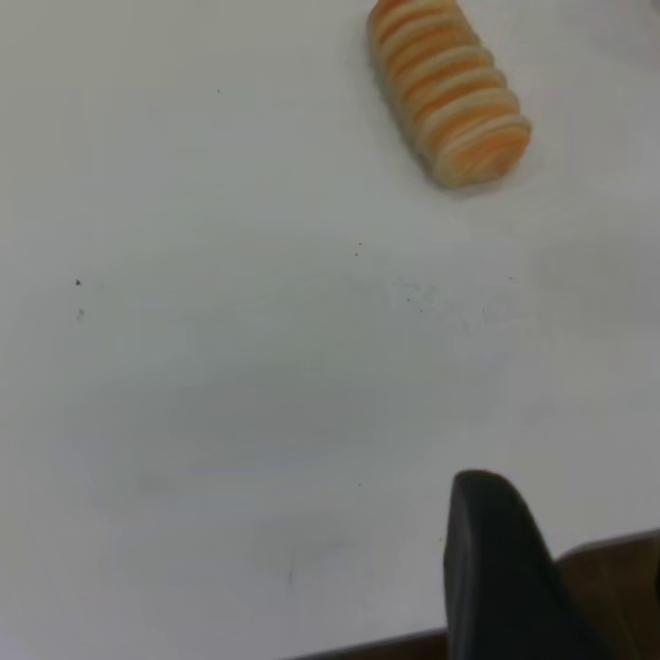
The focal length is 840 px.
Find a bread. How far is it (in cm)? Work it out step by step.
Position in the image: (455, 106)
Edges: (396, 112), (492, 59)
Size in the image = sqrt((492 - 396)^2 + (112 - 59)^2) = 110 px
Real size: about 6.3 cm
Depth = focal length * real size / size in the image = 840 * 6.3 / 110 = 48.1 cm
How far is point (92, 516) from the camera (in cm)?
43.5
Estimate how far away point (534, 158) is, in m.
0.515
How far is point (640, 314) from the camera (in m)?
0.462
